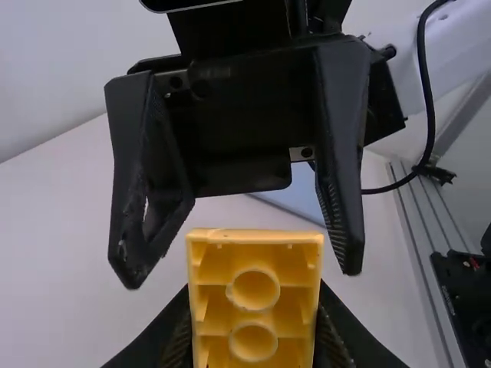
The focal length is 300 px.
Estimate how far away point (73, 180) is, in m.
0.448
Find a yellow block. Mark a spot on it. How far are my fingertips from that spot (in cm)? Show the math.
Where the fingertips would meet: pixel (253, 295), depth ≈ 9.5 cm
Yellow block: pixel (255, 279), depth ≈ 7.6 cm
Forward = object depth - fingertip depth = 7.6 - 9.5 = -1.9 cm
Right of the fingertips ≈ 0.0 cm
Down from the fingertips ≈ -1.1 cm
Distance = sqrt(forward^2 + right^2 + down^2) = sqrt((-1.9)^2 + 0.0^2 + (-1.1)^2) = 2.2 cm
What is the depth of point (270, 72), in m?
0.122
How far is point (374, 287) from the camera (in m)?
0.465
